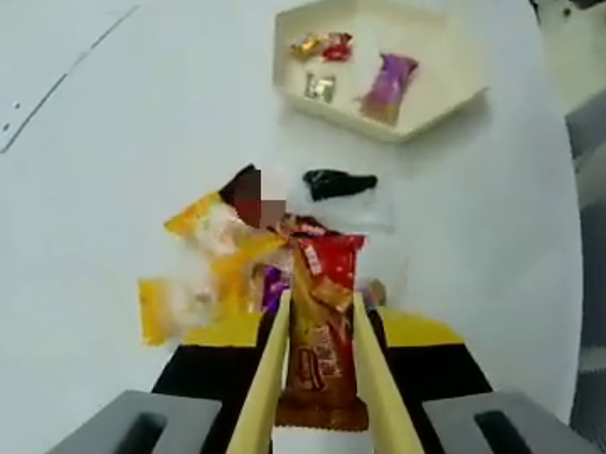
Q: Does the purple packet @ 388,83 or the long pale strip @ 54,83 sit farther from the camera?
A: long pale strip
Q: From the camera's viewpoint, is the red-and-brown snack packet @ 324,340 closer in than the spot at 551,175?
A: yes
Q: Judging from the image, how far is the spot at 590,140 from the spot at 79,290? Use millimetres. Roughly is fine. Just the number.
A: 493
